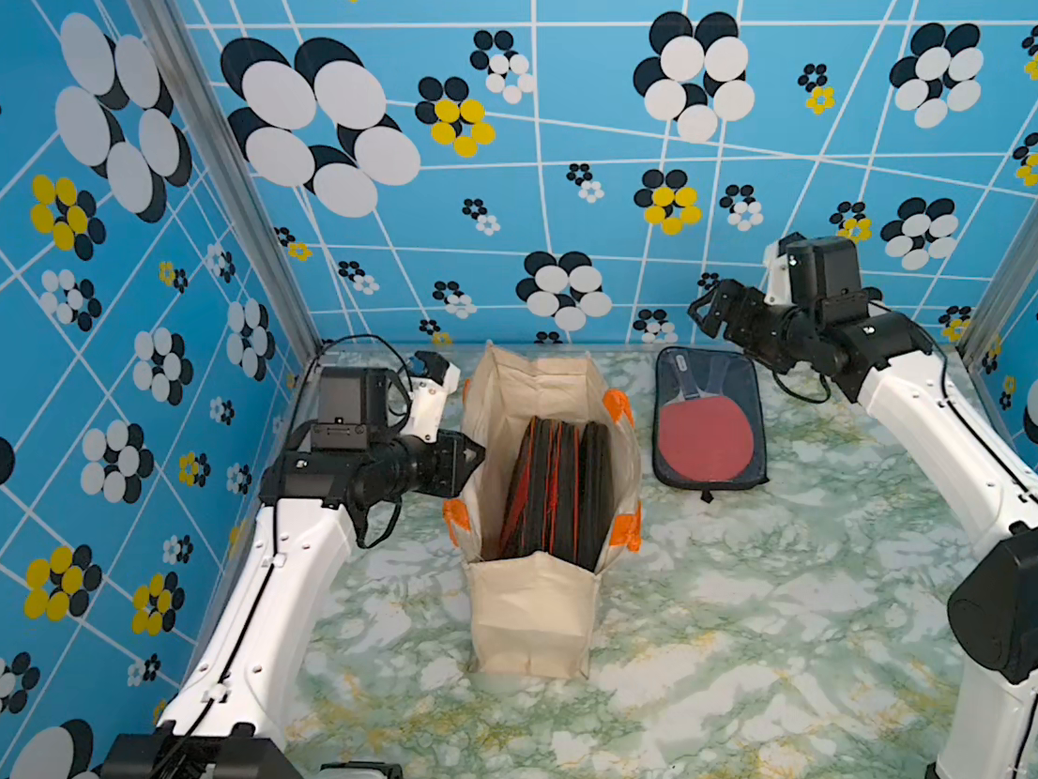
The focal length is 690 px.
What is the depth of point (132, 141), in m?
0.804
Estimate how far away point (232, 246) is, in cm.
102.9
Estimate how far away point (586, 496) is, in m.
0.841
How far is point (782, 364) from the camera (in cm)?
80.0
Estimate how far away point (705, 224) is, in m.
1.082
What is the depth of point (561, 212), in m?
1.062
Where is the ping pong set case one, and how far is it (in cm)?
(708, 435), 108.0 cm
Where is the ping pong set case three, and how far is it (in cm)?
(562, 438), 90.1 cm
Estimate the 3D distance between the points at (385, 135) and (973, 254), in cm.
92.1
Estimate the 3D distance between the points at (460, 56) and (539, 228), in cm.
27.3
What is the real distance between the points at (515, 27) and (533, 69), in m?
0.053
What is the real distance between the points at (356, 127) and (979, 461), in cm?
87.2
